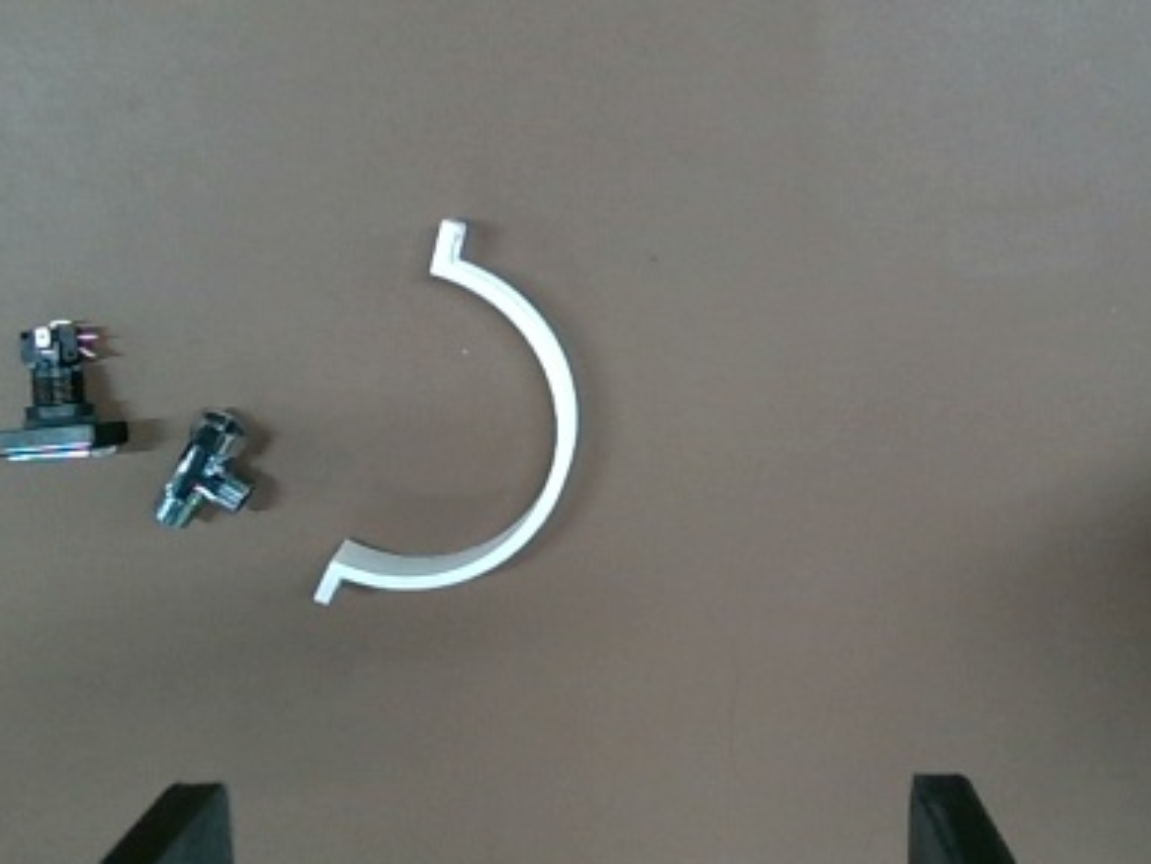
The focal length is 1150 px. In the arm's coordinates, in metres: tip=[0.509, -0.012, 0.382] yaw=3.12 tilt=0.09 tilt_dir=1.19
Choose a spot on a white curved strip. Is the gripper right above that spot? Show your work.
White curved strip: pixel (565, 423)
Going straight down, the gripper lands at: (655, 358)
Gap right in the picture ≈ -0.042 m
Gap up in the picture ≈ -0.028 m
Picture right, in the arm's axes = (cos(yaw), sin(yaw)) = (cos(3.12), sin(3.12)) = (-1.000, 0.022)
Picture up, in the arm's axes = (-sin(yaw), cos(yaw)) = (-0.022, -1.000)
Move = gap right * picture right + gap up * picture up = -0.042 * (-1.000, 0.022) + (-0.028) * (-0.022, -1.000) = (0.043, 0.027) m
Target = tip + move = (0.509, -0.012) + (0.043, 0.027) = (0.552, 0.015) m
Length of the move = sqrt(0.043^2 + 0.027^2) = 0.051 m
Lined up (within 0.02 m)? 0.051 >= 0.02, so no
